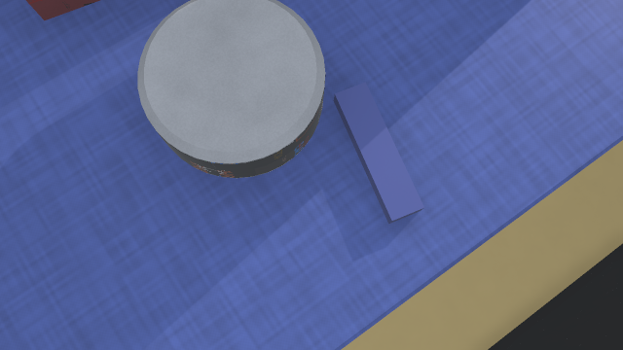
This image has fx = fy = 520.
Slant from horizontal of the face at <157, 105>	2 degrees
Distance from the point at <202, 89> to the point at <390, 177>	9.6 centimeters
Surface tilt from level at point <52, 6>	90 degrees
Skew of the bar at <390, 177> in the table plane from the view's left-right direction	68 degrees
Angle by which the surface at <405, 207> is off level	1 degree
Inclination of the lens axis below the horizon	76 degrees
